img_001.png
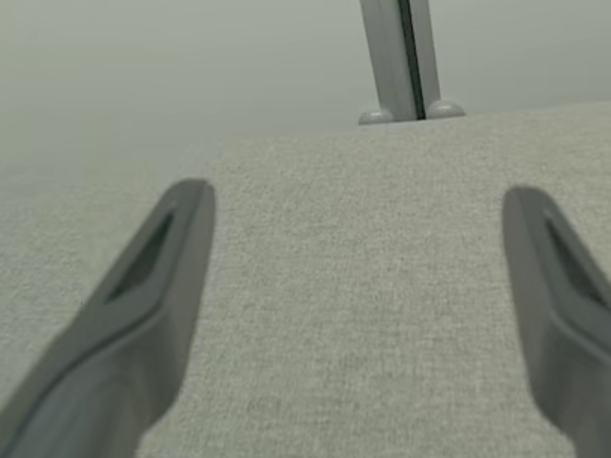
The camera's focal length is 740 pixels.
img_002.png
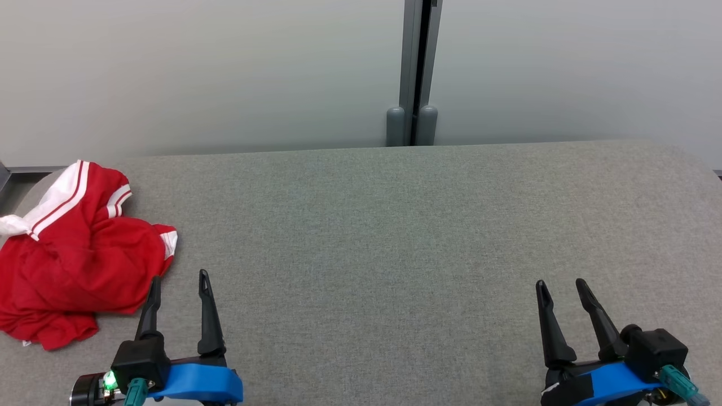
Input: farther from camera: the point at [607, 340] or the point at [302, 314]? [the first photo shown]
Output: The point at [302, 314]
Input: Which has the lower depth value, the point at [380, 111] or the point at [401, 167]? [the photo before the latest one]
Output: The point at [401, 167]
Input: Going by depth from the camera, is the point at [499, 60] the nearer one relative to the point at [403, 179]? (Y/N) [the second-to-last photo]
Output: N
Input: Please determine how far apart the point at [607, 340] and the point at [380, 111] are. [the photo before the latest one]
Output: ~682 millimeters
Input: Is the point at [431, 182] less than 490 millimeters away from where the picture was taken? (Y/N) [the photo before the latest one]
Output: Y
